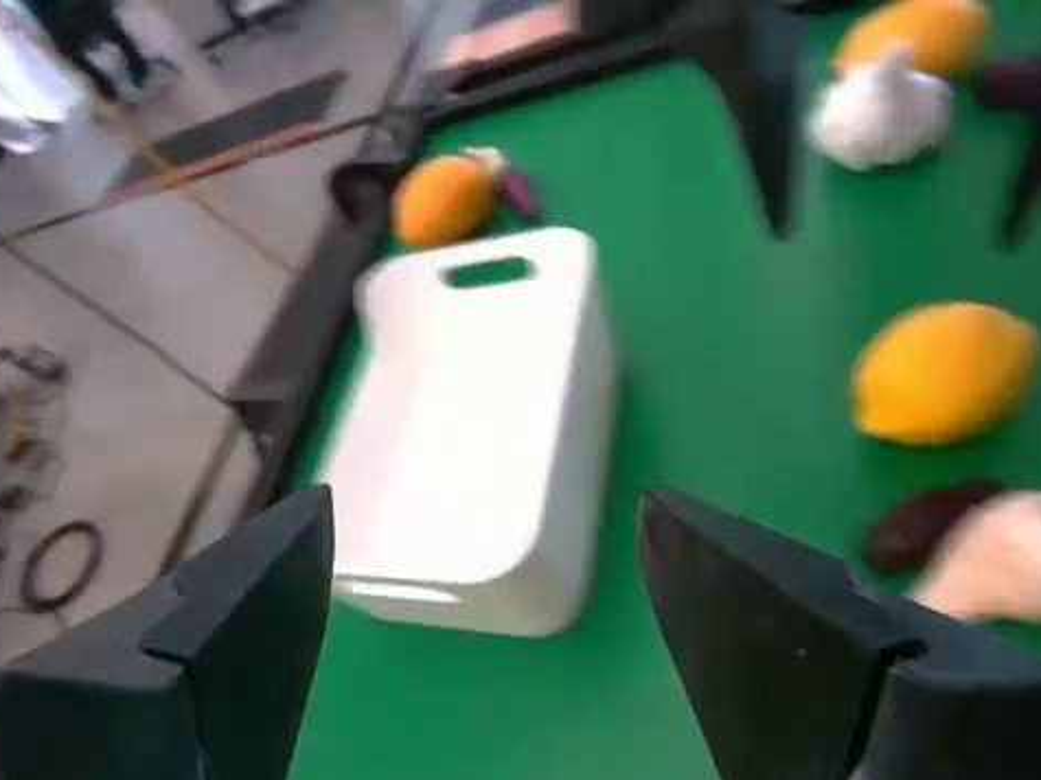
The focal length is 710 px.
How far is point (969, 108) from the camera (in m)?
0.39
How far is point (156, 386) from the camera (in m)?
2.32
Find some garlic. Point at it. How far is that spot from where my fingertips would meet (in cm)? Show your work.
Where the fingertips would meet: pixel (494, 524), depth: about 11.0 cm
Garlic: pixel (884, 112), depth: about 36.7 cm
Forward = object depth - fingertip depth = 36.7 - 11.0 = 25.7 cm
Right of the fingertips: about 22.8 cm
Down from the fingertips: about -17.0 cm
Straight-line distance = sqrt(forward^2 + right^2 + down^2) = sqrt(25.7^2 + 22.8^2 + (-17.0)^2) = 38.3 cm
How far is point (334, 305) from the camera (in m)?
0.54
